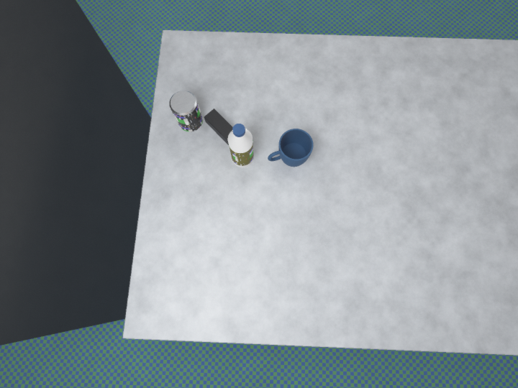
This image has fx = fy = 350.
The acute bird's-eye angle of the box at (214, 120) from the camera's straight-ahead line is 42°.
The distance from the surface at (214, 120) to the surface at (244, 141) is 0.19 metres.
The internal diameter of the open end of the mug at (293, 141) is 0.08 metres.
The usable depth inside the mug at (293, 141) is 0.07 metres.
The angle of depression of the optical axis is 75°.
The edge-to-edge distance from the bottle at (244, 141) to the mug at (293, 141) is 0.04 metres.
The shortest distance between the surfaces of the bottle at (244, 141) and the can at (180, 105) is 0.13 metres.
